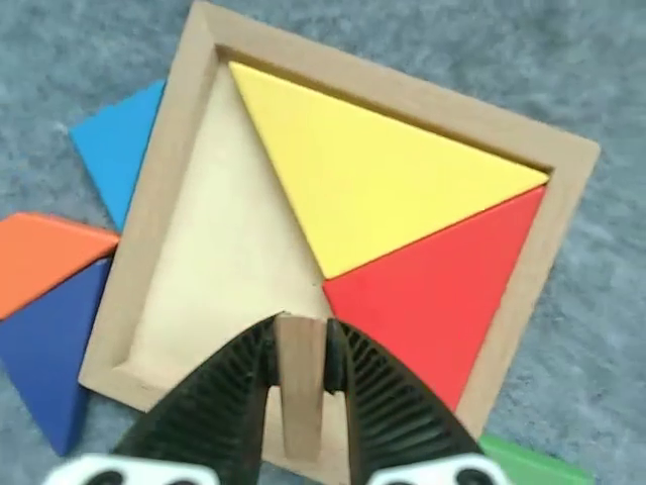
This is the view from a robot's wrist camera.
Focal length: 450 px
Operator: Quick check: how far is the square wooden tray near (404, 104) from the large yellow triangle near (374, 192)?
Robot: Approx. 2.6 cm.
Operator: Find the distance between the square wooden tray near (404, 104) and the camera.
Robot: Approx. 12.7 cm.
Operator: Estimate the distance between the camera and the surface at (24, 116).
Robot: Approx. 14.7 cm.
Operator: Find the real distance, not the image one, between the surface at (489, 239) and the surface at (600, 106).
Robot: Approx. 5.0 cm.
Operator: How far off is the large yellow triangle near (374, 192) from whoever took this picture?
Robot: Approx. 12.8 cm.
